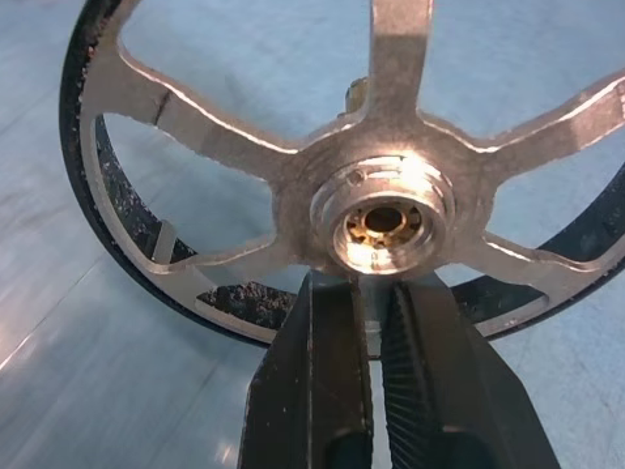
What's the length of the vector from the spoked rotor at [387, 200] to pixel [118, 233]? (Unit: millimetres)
~47 mm

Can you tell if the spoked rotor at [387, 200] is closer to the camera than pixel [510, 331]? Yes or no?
yes

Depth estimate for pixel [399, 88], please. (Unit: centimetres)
~6.8 cm

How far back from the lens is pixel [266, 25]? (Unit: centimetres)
~20.7 cm

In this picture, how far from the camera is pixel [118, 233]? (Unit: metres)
~0.088 m

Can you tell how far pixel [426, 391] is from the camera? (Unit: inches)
~2.6 in

